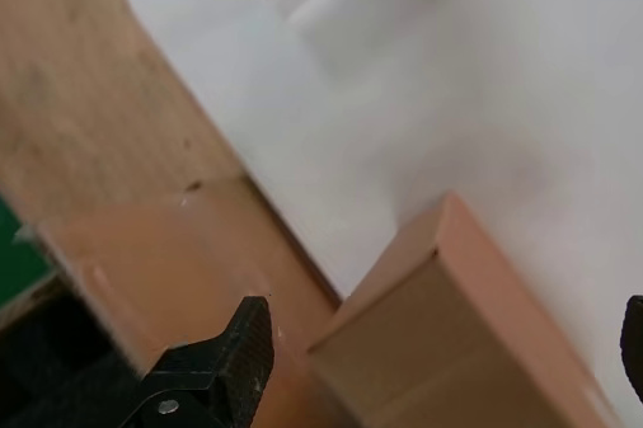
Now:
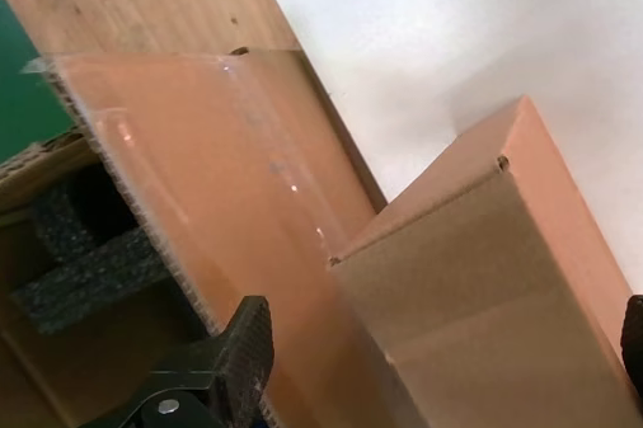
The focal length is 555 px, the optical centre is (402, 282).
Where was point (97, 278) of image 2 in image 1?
[74, 406]
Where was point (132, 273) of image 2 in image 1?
[108, 395]
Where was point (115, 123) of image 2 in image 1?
[91, 269]
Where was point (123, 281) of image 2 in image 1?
[101, 404]
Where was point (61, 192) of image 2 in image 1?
[34, 328]
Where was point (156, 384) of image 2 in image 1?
on the gripper
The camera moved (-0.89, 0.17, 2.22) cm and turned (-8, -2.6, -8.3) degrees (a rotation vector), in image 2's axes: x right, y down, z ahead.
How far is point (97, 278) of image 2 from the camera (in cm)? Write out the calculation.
Match in image 1: (74, 406)
Lens distortion: small
Corrected for the turn = (74, 406) rotated by (8, 2.6, 8.3) degrees = (103, 280)
Disparity in x = 103 - 97 = 6 px, too small to triangulate
Estimated depth ≈ 30.8 cm
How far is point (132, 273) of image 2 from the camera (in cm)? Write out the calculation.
Match in image 1: (108, 395)
Lens distortion: small
Corrected for the turn = (108, 395) rotated by (8, 2.6, 8.3) degrees = (136, 275)
Disparity in x = 136 - 132 = 4 px, too small to triangulate
Estimated depth ≈ 30.3 cm
